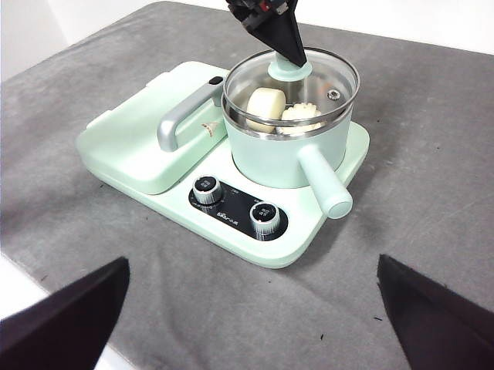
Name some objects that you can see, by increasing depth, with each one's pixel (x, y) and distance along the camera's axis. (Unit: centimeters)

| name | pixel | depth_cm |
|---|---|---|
| mint green pot | [271, 153] | 38.6 |
| mint green electric cooker | [253, 158] | 40.6 |
| cream cylindrical food | [264, 102] | 42.9 |

